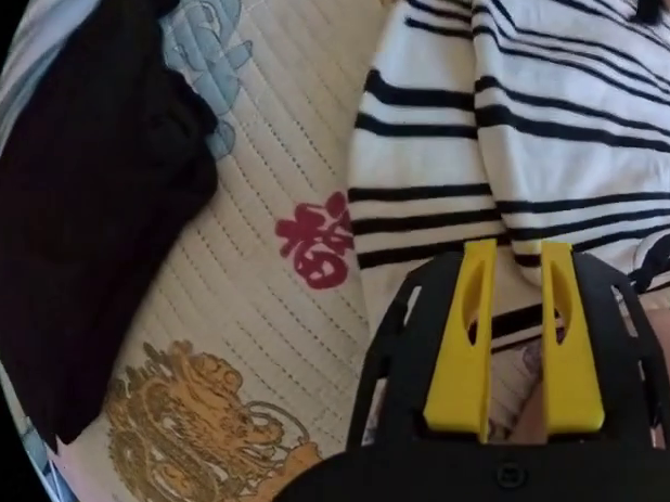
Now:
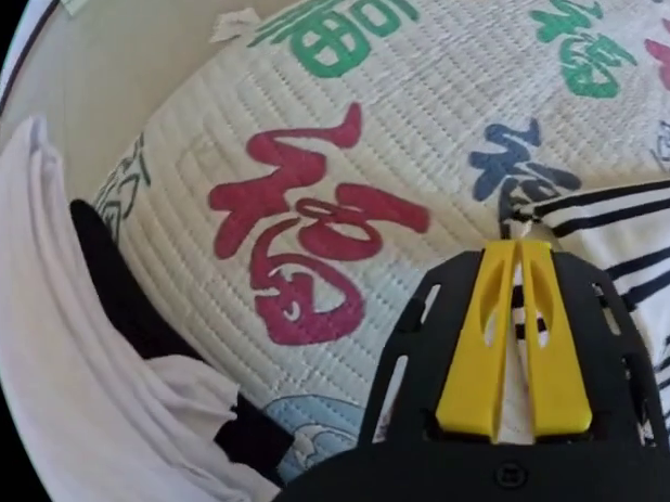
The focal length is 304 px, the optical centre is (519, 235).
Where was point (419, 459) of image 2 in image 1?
on the gripper
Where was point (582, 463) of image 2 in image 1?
on the gripper
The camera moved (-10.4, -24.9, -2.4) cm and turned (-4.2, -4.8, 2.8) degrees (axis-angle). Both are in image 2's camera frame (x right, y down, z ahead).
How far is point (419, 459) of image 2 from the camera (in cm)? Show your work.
Same point in image 1: it moves with the camera, so can't triangulate
Estimated depth ~ 4.7 cm
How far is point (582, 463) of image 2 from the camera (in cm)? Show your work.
Same point in image 1: it moves with the camera, so can't triangulate
Estimated depth ~ 4.7 cm
